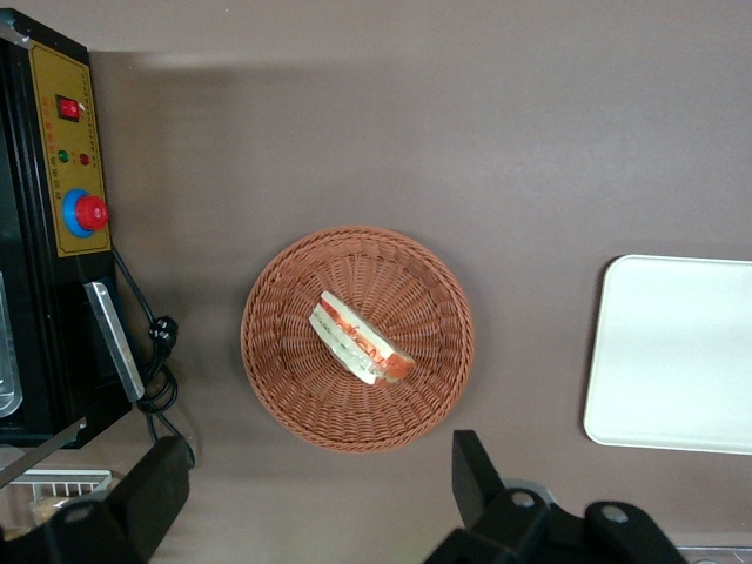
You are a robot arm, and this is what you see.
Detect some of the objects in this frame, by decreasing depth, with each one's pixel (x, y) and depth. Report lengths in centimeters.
white wire basket: [18, 499]; 69.1 cm
white tray: [671, 368]; 61.3 cm
brown wicker basket: [394, 281]; 60.1 cm
black control box: [58, 370]; 50.4 cm

